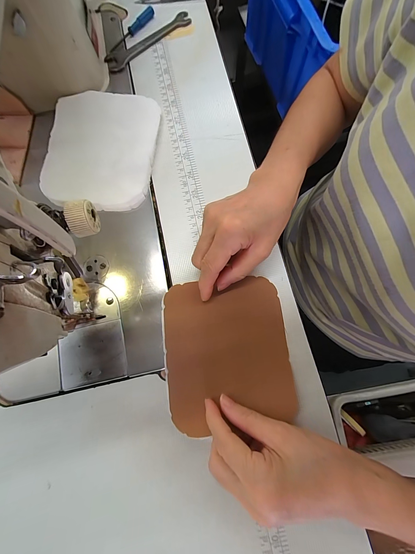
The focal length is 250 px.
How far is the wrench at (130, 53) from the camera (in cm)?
32.4
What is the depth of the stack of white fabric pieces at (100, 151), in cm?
28.2
